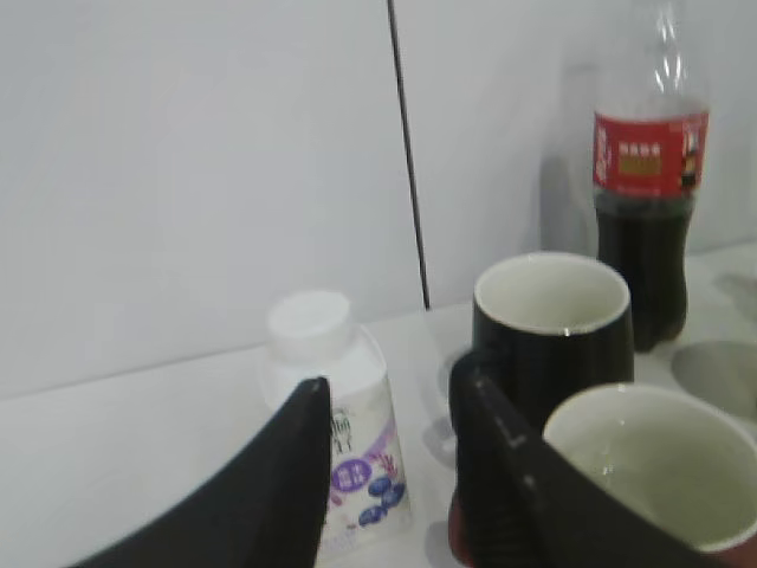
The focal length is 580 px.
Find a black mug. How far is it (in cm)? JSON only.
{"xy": [552, 331], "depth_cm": 28.2}
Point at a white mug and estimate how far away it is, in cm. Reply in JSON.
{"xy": [671, 456], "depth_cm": 23.9}
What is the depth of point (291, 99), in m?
0.387
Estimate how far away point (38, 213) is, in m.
0.390
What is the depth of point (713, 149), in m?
0.461
